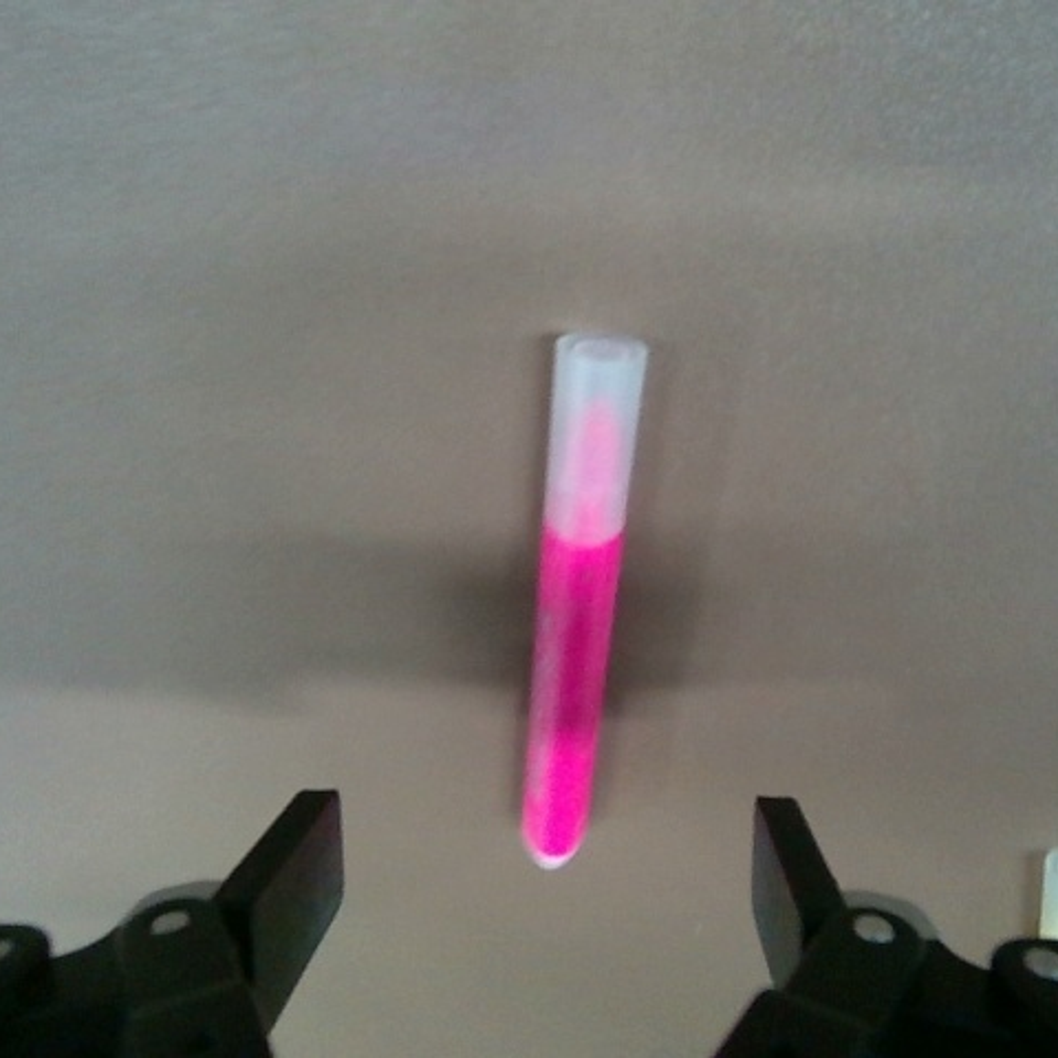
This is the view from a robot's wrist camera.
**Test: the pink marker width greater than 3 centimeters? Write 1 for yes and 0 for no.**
0

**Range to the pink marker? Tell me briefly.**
About 17.6 centimeters from the camera.

